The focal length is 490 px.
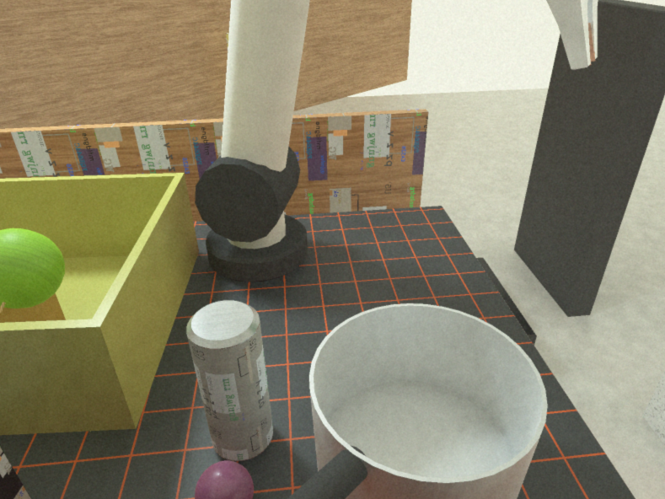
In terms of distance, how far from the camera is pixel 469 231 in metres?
2.52

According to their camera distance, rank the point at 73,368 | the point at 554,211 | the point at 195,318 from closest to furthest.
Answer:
1. the point at 195,318
2. the point at 73,368
3. the point at 554,211

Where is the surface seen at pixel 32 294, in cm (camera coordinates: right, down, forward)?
(-27.4, 4.1, 44.3)

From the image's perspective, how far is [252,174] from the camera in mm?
552

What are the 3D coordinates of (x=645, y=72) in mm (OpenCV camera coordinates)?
(924, -525, 1435)

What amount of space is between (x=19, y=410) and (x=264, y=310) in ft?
0.83

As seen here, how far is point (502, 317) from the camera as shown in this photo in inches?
21.98

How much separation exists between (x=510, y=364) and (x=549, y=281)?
1822 millimetres

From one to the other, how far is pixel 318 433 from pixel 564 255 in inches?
72.08

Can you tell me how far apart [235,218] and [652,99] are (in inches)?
58.14

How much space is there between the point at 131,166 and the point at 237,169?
40.8 cm

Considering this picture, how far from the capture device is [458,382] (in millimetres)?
452

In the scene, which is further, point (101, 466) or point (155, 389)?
point (155, 389)

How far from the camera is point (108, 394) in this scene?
1.351ft

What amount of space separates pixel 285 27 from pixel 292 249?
26.3 centimetres

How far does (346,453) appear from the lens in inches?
12.02

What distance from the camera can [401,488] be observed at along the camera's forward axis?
0.30 metres

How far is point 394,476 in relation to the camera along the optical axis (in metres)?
0.29

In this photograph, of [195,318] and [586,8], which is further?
[586,8]

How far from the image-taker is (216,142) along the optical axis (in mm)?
862

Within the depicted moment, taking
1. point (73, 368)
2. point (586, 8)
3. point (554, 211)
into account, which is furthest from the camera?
point (554, 211)

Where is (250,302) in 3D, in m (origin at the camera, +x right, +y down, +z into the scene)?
(-0.099, 0.064, 0.590)
